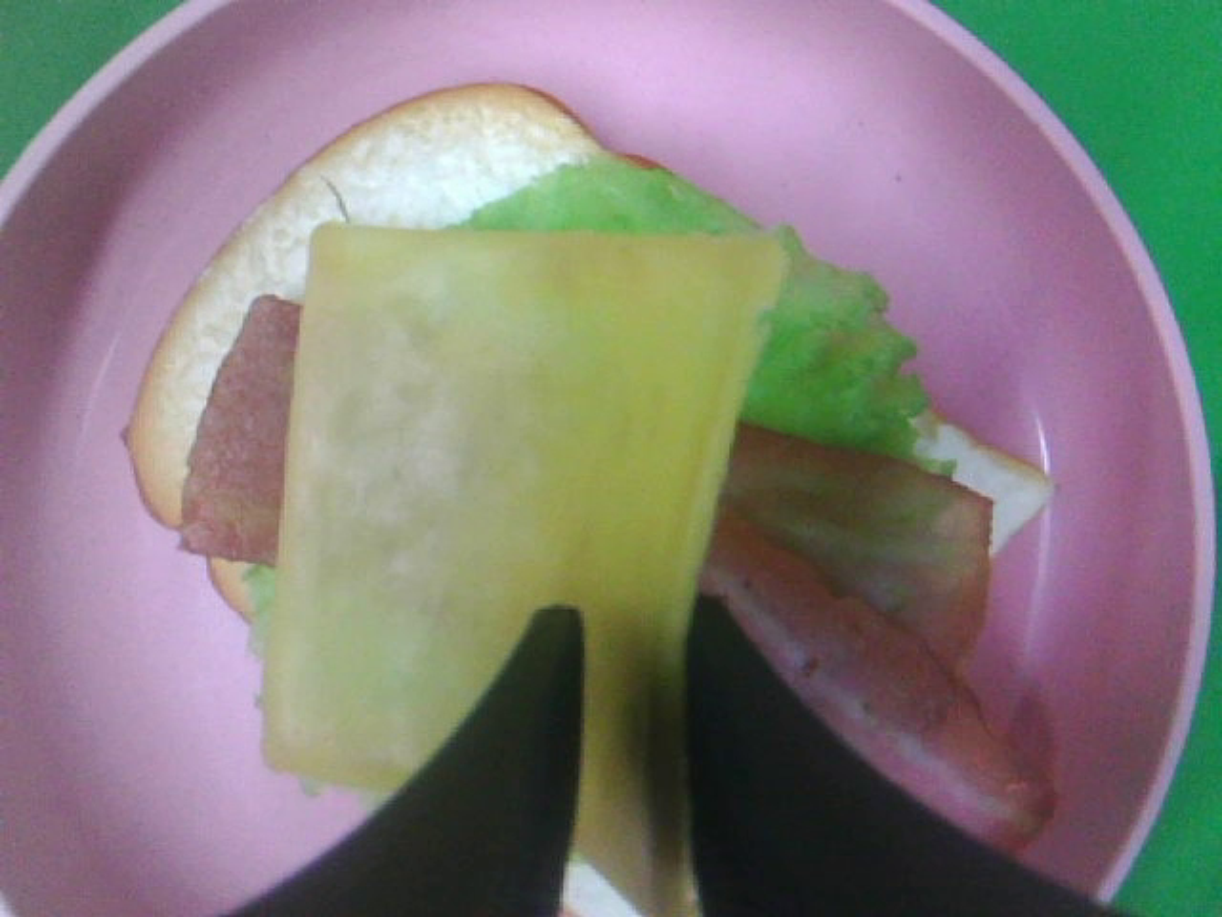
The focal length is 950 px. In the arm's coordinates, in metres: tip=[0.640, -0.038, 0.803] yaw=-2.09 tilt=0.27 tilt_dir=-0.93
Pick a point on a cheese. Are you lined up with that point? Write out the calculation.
Cheese: pixel (497, 497)
Where the gripper would land: (612, 672)
Error right in the picture ~ -0.014 m
Error up in the picture ~ 0.021 m
Picture right, in the arm's axes = (cos(yaw), sin(yaw)) = (cos(-2.09), sin(-2.09)) = (-0.496, -0.868)
Picture up, in the arm's axes = (-sin(yaw), cos(yaw)) = (0.868, -0.496)
Move = error right * picture right + error up * picture up = -0.014 * (-0.496, -0.868) + 0.021 * (0.868, -0.496) = (0.025, 0.002) m
Target = tip + move = (0.640, -0.038) + (0.025, 0.002) = (0.665, -0.036) m
Length of the move = sqrt(0.025**2 + 0.002**2) = 0.025 m
Lined up (within 0.02 m)? 0.025 >= 0.02, so no
